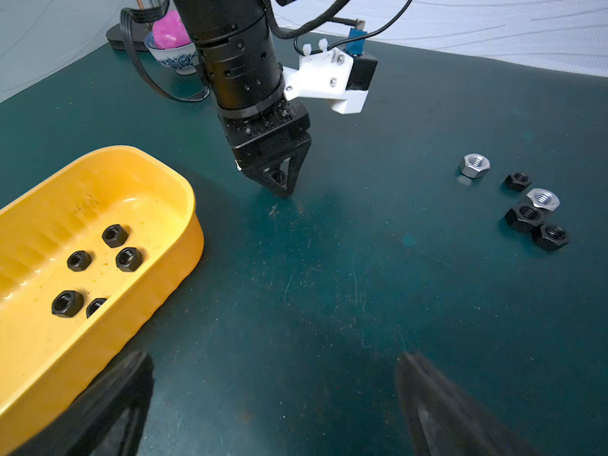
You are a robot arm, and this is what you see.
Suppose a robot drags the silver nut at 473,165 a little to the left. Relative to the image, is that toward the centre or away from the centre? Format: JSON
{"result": "toward the centre"}
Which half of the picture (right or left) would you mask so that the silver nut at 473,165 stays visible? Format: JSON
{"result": "left"}
